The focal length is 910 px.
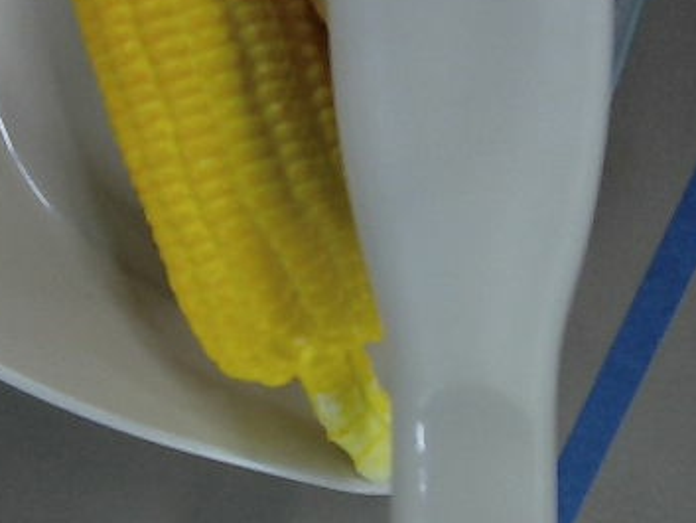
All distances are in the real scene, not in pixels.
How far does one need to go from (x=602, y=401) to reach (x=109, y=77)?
0.441 ft

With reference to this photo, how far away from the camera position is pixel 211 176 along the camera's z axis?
17.0 cm

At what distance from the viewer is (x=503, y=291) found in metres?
0.115

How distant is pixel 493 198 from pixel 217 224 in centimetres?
7.1

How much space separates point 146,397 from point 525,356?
0.107m

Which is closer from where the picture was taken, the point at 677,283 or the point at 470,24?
the point at 470,24

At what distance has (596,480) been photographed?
22.3 centimetres

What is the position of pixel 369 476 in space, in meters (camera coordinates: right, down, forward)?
(0.005, 0.045, 0.193)

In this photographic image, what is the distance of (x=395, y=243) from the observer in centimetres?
11.9

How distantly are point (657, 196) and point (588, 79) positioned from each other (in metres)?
0.101

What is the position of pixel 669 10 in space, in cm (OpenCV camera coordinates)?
(7.1, -5.5, 19.8)

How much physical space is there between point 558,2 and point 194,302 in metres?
0.096

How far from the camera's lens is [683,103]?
202 millimetres

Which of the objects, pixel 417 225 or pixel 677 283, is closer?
pixel 417 225

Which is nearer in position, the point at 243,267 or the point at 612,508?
the point at 243,267

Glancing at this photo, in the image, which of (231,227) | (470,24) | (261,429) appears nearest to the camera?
(470,24)

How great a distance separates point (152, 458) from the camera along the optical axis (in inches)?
9.45

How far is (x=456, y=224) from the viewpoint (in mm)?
115

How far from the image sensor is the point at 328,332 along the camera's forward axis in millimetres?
176

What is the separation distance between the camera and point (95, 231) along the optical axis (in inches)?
8.93

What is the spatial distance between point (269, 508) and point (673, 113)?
0.458 ft

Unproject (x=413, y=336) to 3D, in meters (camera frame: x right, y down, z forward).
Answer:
(0.009, 0.010, 0.119)

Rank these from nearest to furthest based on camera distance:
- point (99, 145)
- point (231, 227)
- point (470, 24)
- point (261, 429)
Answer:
point (470, 24), point (231, 227), point (261, 429), point (99, 145)
